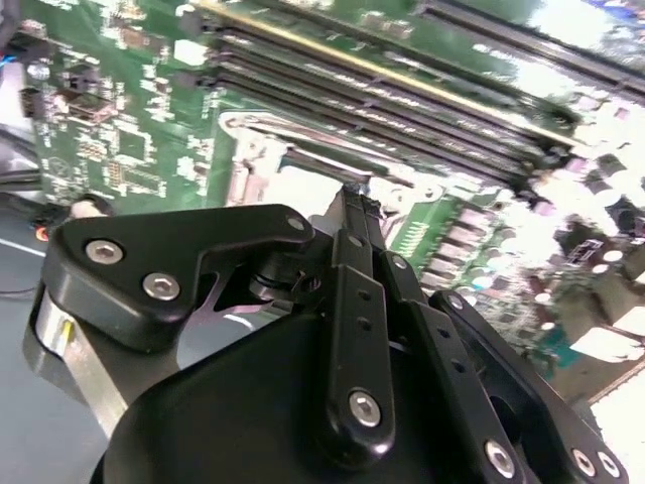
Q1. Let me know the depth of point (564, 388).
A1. about 8.5 in

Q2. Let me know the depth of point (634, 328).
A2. about 6.9 in

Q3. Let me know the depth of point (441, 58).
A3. about 5.8 in

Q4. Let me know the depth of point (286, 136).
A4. about 6.8 in

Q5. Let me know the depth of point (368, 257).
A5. about 4.5 in

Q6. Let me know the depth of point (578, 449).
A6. about 3.1 in

